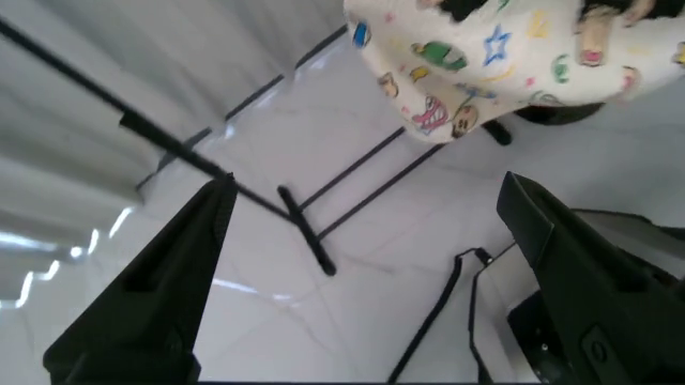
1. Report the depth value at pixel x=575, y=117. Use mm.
Approximately 1048 mm
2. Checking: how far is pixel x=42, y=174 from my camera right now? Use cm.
Approximately 126.8 cm
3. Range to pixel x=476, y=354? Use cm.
Approximately 73.9 cm
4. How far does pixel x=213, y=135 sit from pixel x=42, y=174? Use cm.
Approximately 64.3 cm
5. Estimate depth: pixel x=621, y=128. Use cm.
Approximately 101.5 cm
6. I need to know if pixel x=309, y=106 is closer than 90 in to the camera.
Yes
